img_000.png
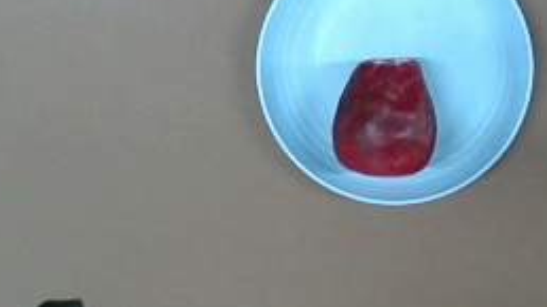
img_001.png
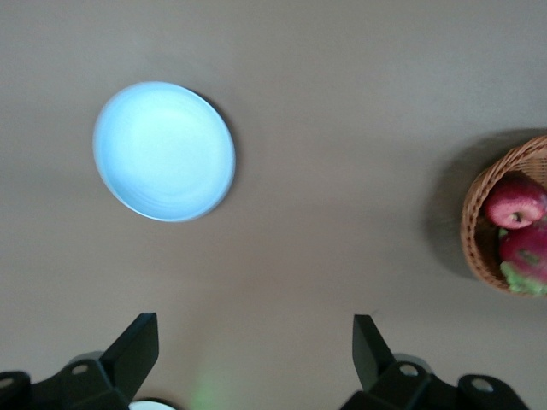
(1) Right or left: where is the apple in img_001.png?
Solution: Right.
